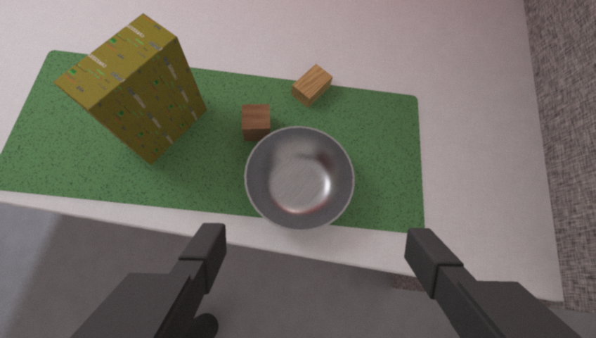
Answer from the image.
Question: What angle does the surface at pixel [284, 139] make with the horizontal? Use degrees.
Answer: 57

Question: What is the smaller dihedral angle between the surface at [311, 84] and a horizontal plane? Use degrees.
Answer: 0

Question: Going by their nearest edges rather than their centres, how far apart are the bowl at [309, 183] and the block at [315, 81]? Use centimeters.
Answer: 6.4

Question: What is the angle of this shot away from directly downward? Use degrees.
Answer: 20

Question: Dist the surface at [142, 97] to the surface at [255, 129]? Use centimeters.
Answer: 15.8

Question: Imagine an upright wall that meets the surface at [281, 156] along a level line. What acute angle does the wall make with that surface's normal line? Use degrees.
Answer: 38

